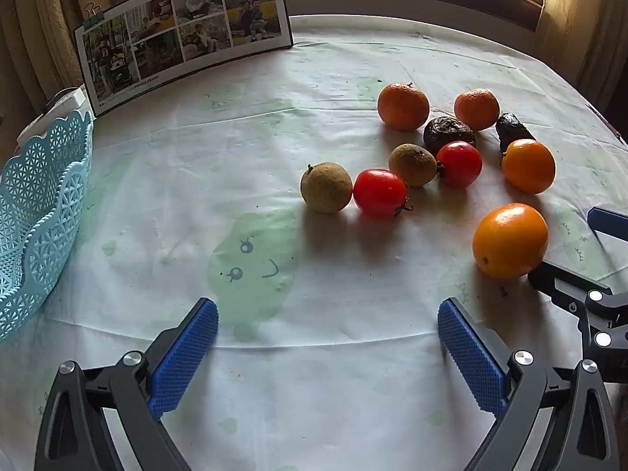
<question>depth of the red tomato at (378,190)
In cm, please.</question>
<answer>About 12.8 centimetres.</answer>
<question>Test: the red tomato at (378,190) width greater than 7 centimetres?</question>
<answer>no</answer>
<question>How far does the brown fruit at (410,162) lie from the point of view of this shot? In cm, please.</question>
<answer>That's 14.2 centimetres.</answer>
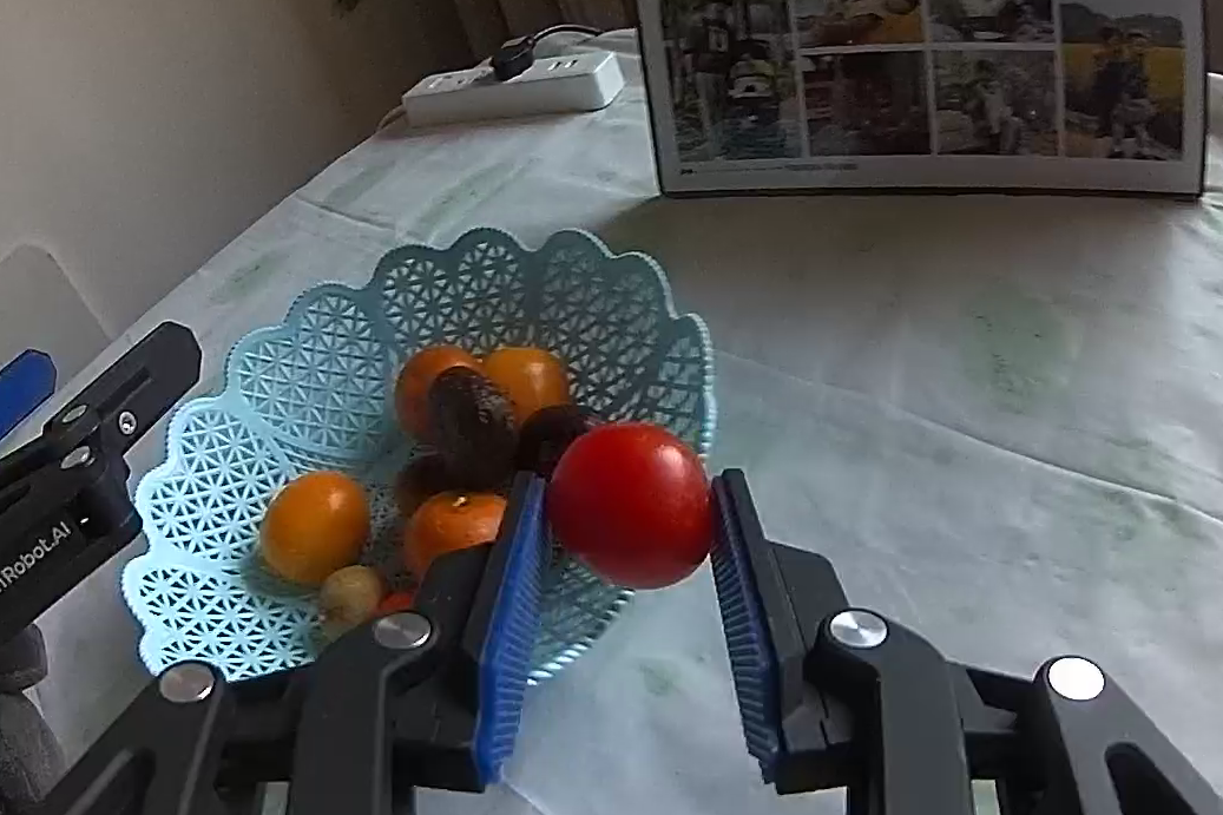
<question>depth of the clipped photo board
In cm, please.</question>
<answer>About 30.4 centimetres.</answer>
<question>How far does the orange at (317,517) lie from the point of view of this shot? In cm, please.</question>
<answer>That's 22.6 centimetres.</answer>
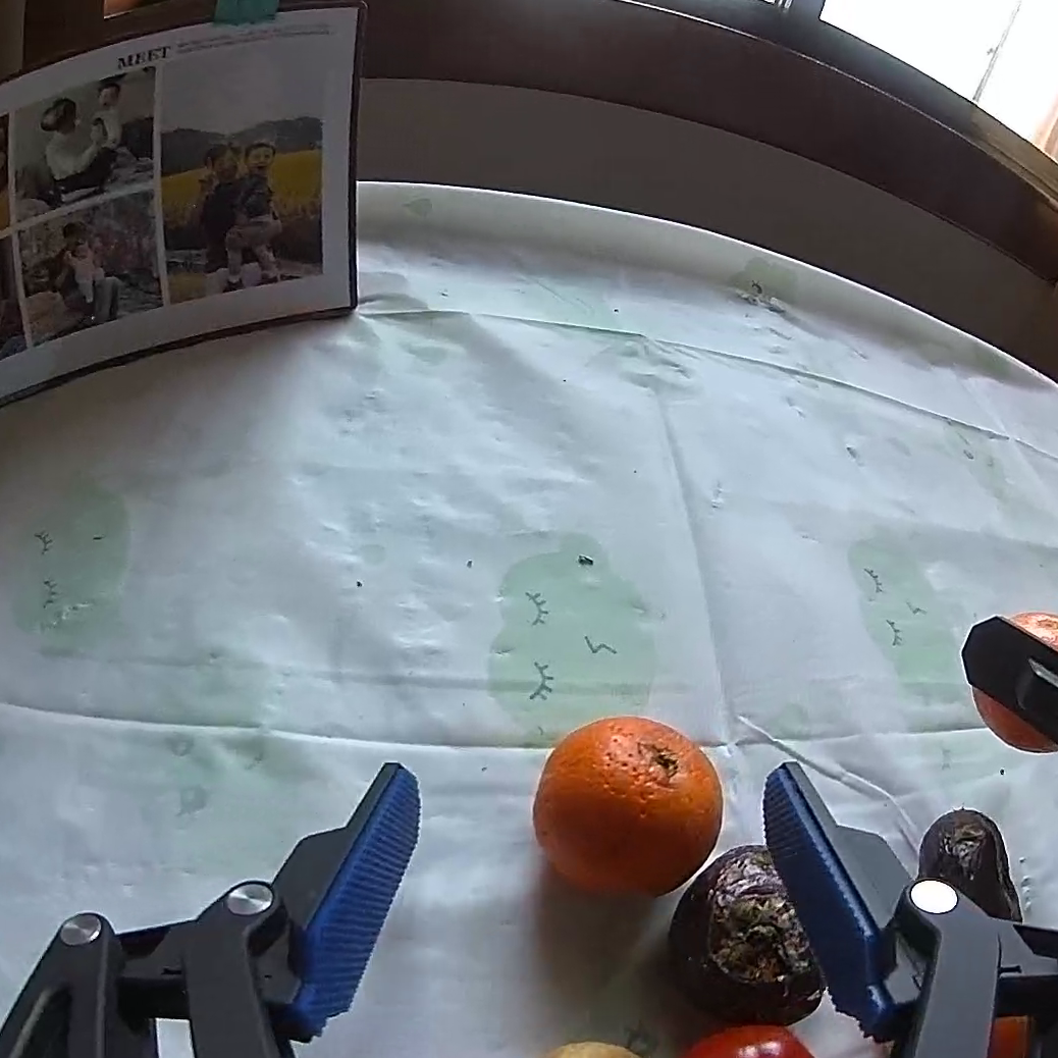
<question>depth of the orange at (630,800)
In cm, please.</question>
<answer>About 11.2 centimetres.</answer>
